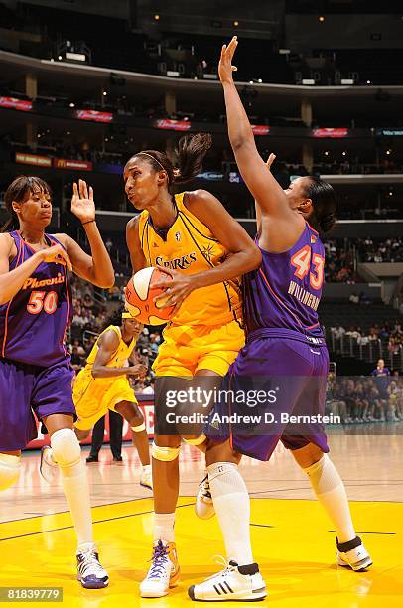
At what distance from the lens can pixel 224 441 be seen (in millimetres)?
4121

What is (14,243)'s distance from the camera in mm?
4719

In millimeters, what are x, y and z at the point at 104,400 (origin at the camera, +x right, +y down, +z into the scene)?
(-1156, 1156, 9000)

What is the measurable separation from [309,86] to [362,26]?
6.16m

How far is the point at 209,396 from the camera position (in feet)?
13.5

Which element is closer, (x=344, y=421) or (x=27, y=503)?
(x=27, y=503)

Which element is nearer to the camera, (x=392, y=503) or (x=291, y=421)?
(x=291, y=421)

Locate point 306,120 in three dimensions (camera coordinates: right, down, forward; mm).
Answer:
(5844, -10220, 42062)

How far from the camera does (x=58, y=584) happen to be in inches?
166

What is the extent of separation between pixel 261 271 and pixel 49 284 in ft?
4.47

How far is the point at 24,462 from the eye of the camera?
12312 millimetres

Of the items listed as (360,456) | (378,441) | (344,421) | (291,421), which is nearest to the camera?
(291,421)

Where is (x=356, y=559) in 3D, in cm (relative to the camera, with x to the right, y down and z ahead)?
(90, 147, 435)

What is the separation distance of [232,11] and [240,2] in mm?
731

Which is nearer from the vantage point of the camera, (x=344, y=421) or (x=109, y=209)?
(x=344, y=421)

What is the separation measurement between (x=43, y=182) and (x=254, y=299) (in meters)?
1.62

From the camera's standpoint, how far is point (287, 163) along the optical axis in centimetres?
4294

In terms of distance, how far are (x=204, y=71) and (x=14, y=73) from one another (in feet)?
32.8

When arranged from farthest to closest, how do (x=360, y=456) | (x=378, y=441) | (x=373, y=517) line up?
1. (x=378, y=441)
2. (x=360, y=456)
3. (x=373, y=517)

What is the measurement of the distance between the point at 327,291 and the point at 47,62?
17.1 metres

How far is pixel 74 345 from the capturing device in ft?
64.0

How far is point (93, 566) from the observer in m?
4.20

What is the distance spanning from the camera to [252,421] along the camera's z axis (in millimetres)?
3967
